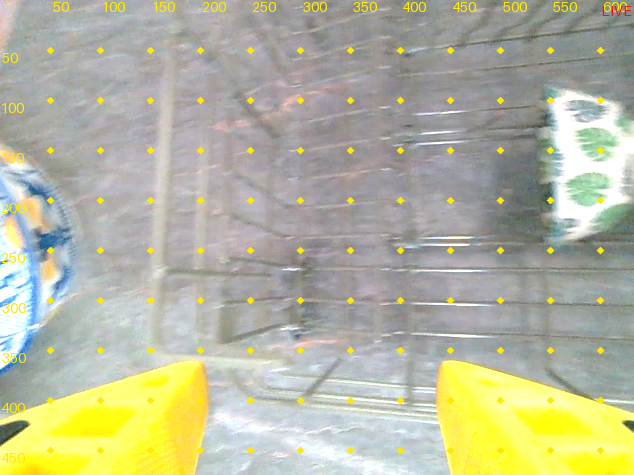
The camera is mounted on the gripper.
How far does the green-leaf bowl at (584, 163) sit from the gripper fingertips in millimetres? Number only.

225

